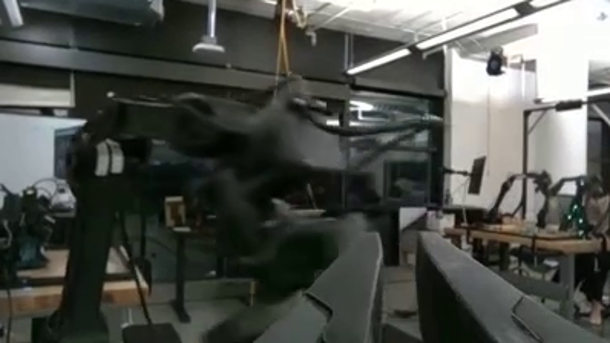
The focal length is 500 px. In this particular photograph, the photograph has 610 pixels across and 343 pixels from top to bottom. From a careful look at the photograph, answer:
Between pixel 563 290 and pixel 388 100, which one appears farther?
pixel 388 100

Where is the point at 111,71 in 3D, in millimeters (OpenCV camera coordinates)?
(-1718, -899, 4693)

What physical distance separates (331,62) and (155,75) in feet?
5.655

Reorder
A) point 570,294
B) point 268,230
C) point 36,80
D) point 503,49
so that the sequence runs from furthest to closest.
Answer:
1. point 503,49
2. point 36,80
3. point 570,294
4. point 268,230

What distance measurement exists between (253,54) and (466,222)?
2617mm

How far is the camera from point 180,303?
4.554m

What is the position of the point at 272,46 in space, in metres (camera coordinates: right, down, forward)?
(-0.314, -1.250, 5.087)

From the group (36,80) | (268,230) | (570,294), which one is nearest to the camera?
(268,230)

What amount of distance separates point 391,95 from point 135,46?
2.533 meters

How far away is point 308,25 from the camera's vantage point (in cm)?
516.2

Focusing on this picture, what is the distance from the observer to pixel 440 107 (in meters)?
5.317

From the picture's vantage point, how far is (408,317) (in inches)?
168.84

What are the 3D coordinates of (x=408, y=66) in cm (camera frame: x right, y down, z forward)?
(112.3, -113.3, 532.0)

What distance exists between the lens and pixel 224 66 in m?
4.957

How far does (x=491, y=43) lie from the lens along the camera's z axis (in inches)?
196.15

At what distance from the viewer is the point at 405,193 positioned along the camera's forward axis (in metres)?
5.606

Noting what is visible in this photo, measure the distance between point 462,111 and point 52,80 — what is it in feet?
12.517

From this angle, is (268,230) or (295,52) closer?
(268,230)

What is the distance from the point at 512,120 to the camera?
490.7 centimetres

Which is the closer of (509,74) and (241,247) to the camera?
(241,247)

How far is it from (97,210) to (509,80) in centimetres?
499.1

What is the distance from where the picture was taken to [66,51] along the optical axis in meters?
4.595

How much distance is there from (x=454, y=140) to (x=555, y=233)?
5.930ft
